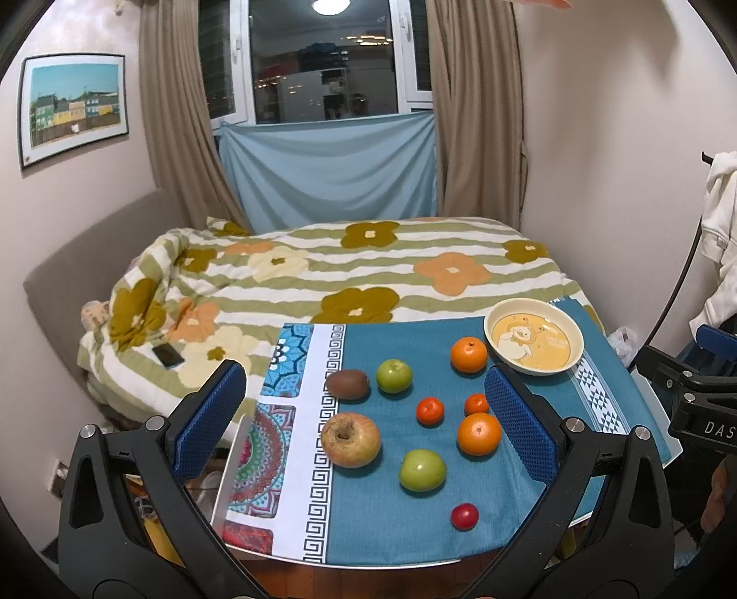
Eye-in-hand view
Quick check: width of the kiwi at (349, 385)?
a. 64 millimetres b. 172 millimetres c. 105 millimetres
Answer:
a.
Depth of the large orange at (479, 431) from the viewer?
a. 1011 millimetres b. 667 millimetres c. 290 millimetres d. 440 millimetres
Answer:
c.
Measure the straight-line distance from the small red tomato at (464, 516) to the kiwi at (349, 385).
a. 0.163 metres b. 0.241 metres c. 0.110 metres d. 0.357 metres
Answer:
b.
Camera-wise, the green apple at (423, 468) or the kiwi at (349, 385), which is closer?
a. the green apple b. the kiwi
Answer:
a.
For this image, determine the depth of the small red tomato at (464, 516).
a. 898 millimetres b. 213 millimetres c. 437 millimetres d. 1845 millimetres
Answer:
b.
